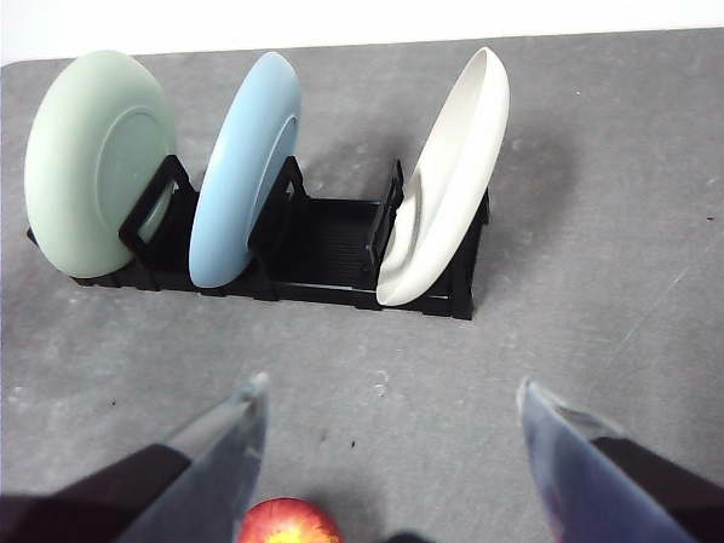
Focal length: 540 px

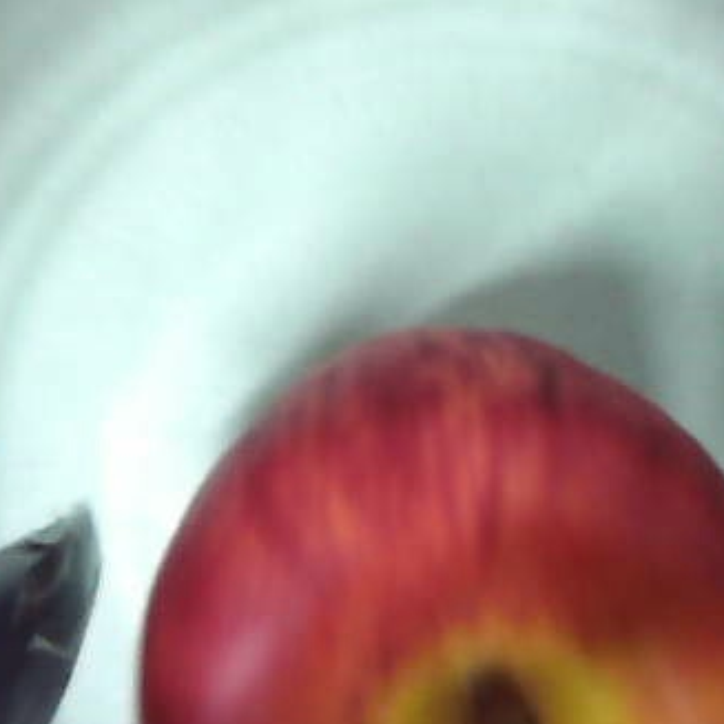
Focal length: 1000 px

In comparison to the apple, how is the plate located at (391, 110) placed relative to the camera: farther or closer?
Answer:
Farther.
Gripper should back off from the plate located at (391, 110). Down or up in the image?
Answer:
Down.
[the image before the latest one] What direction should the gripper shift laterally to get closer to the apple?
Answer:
Left.
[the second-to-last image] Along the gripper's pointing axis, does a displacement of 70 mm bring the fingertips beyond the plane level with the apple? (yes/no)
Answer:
No.
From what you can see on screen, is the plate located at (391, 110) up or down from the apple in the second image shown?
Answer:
Up.
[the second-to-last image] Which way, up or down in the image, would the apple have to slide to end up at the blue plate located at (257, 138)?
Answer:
Up.
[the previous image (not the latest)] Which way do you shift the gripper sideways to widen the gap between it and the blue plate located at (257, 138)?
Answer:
Right.
